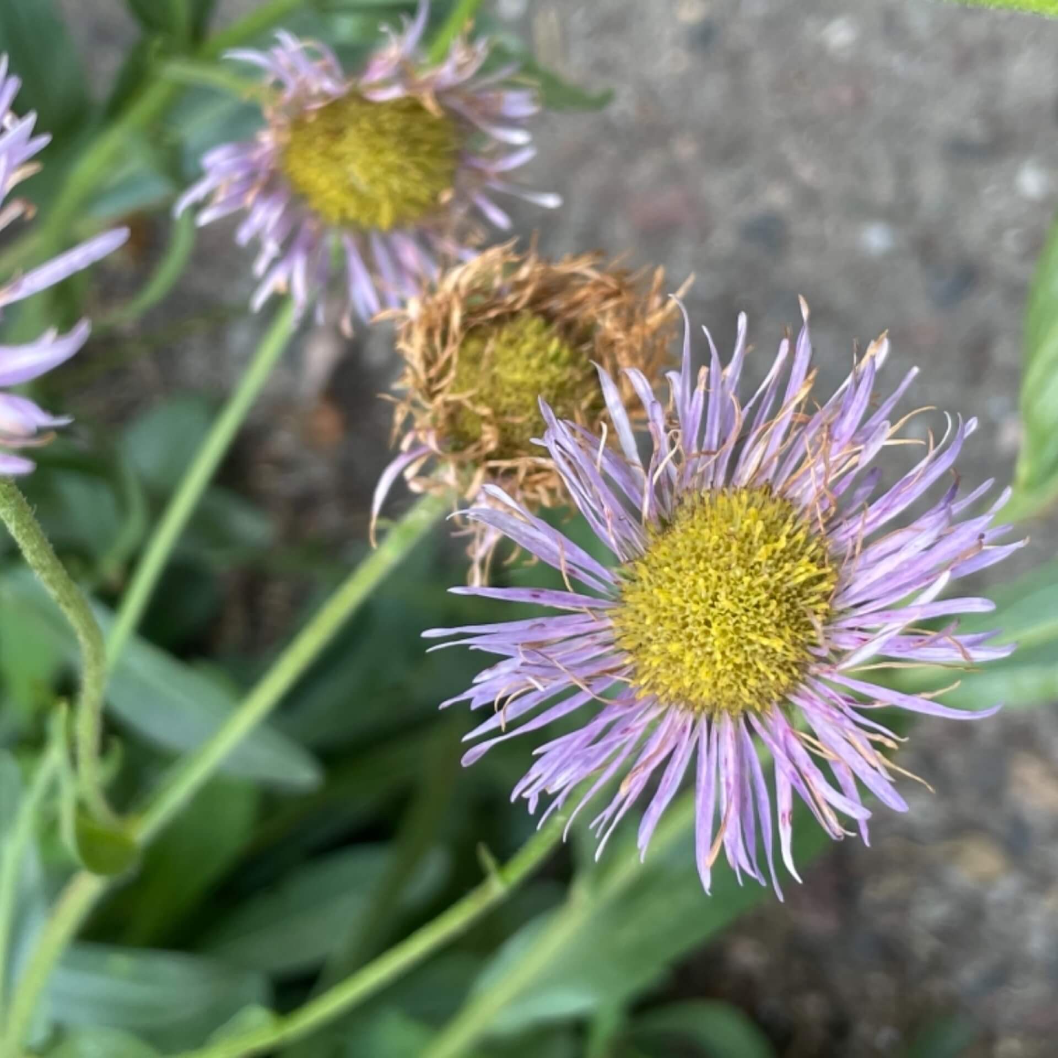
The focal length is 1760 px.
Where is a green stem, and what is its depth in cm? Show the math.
Location: (199, 480)
Opposite edges: (107, 658), (291, 303)
Span in pixels = sqrt((291 - 107)**2 + (658 - 303)**2) = 400 px
True span ~ 3.2 cm
Distance from the camera = focal length * true span / span in pixels = 1760 * 3.2 / 400 = 14.1 cm
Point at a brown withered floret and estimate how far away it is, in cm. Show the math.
Location: (516, 367)
Opposite edges: (376, 503), (658, 269)
Span in pixels = sqrt((658 - 376)**2 + (503 - 269)**2) = 366 px
True span ~ 2.7 cm
Distance from the camera = focal length * true span / span in pixels = 1760 * 2.7 / 366 = 13.0 cm
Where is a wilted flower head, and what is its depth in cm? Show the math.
Location: (735, 604)
Opposite edges: (532, 807), (913, 371)
Span in pixels = sqrt((913 - 532)**2 + (807 - 371)**2) = 579 px
True span ~ 3.9 cm
Distance from the camera = focal length * true span / span in pixels = 1760 * 3.9 / 579 = 11.9 cm
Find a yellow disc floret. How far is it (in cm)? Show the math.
Location: (726, 602)
Opposite edges: (662, 701), (789, 502)
Span in pixels = sqrt((789 - 662)**2 + (701 - 502)**2) = 236 px
True span ~ 1.6 cm
Distance from the camera = focal length * true span / span in pixels = 1760 * 1.6 / 236 = 11.9 cm
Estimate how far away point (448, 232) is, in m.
0.150
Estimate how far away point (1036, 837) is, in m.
0.203
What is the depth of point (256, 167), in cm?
14.3
